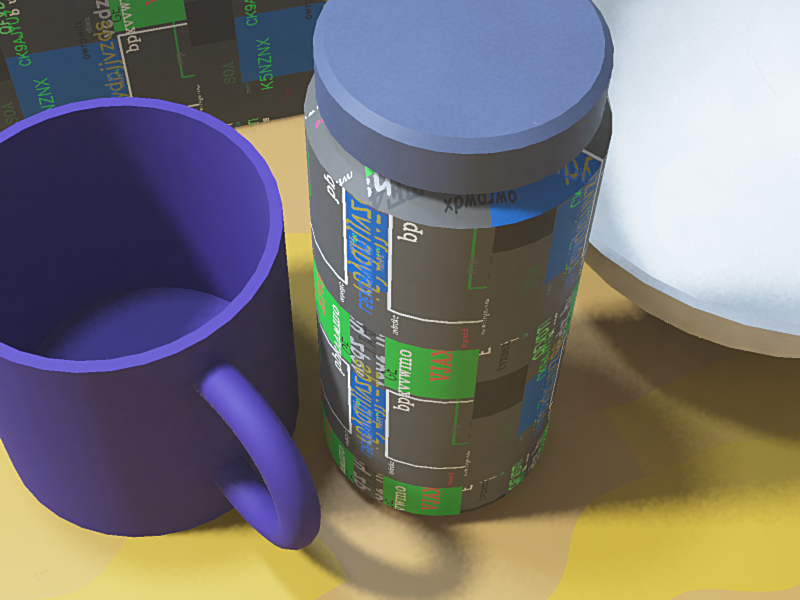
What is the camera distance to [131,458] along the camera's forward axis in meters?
0.304

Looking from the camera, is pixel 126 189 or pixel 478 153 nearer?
pixel 478 153

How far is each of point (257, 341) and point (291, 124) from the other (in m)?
0.146

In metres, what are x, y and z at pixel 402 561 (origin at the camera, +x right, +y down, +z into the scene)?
(0.001, 0.069, 0.335)

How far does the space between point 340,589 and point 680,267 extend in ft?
0.476

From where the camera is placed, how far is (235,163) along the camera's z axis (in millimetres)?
319

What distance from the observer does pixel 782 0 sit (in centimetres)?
41.9

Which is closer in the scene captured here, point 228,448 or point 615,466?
point 228,448

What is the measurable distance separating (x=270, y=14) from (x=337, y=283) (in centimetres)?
14.7

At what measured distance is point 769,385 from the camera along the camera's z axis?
369mm

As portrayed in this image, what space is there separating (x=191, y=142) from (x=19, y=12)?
3.15 inches

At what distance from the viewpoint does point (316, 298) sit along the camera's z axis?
30.0cm

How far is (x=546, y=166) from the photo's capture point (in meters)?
0.235

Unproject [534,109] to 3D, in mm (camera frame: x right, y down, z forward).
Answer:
(24, -35, 230)

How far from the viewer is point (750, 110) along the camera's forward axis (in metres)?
0.426

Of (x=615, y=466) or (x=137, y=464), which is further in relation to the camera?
(x=615, y=466)

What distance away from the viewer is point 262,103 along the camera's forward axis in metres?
0.420
